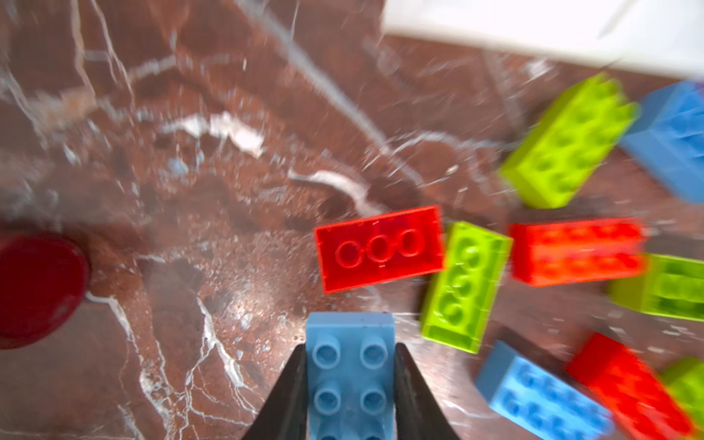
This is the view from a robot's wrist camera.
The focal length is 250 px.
### Which would a lidar pulse from the camera bounce back from later: the green brick at pixel [460, 295] or the blue brick at pixel [350, 341]?
The green brick.

### Would pulling the green brick at pixel [460, 295] toward the blue brick at pixel [350, 341] mean dragging it to the left in the image?
Yes.

### If the frame were rotated by one half-turn, where would the green brick at pixel [460, 295] sit relative to the blue brick at pixel [350, 341], right or left?
Left.

